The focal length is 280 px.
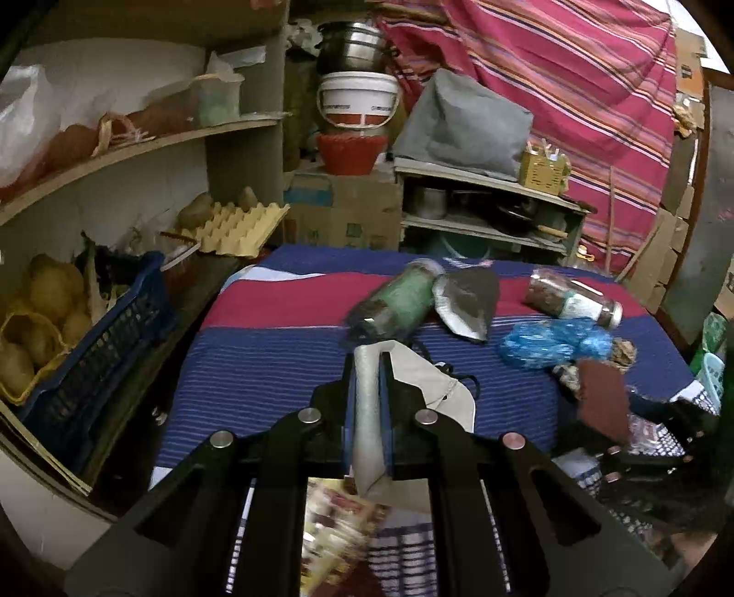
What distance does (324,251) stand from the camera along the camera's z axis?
404mm

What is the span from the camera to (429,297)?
11.39 inches

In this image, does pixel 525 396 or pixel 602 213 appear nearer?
pixel 525 396

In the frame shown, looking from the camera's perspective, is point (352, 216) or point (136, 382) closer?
point (136, 382)

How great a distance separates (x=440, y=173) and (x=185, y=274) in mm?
775

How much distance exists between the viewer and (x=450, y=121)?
0.835m

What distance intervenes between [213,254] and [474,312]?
580 millimetres

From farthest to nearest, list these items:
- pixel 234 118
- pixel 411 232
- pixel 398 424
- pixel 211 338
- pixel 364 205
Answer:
pixel 411 232
pixel 364 205
pixel 234 118
pixel 211 338
pixel 398 424

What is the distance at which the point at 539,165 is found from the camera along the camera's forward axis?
0.807 m

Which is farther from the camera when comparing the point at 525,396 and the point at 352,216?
the point at 352,216

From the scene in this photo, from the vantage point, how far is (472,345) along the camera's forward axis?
290 millimetres

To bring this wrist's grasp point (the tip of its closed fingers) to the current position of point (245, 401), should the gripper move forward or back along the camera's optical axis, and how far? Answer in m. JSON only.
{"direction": "forward", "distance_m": 0.086}

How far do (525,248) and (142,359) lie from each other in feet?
4.617

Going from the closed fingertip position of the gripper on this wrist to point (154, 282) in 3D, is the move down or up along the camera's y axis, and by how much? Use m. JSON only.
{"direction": "up", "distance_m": 0.050}

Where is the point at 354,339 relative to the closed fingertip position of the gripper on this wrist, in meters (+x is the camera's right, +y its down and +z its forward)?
(-0.011, 0.009, 0.136)

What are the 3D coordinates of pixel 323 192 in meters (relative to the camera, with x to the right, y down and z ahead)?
(-0.127, -0.293, 0.795)

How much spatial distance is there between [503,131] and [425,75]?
1.567 feet

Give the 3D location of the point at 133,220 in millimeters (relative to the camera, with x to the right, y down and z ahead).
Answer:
(-531, -164, 466)

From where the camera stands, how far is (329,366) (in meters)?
0.259

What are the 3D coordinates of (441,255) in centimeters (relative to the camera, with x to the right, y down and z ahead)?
(30.3, -15.2, 112.7)

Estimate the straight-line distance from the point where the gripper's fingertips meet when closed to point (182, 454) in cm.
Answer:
17.3

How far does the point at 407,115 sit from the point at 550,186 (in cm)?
61.8

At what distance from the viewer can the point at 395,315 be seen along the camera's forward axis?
0.253 meters

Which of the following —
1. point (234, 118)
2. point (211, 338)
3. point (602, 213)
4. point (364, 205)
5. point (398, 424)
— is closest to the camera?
point (398, 424)

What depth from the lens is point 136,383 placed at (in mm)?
286

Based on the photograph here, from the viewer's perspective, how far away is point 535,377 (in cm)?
25.1

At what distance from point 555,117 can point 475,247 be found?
79.6 centimetres
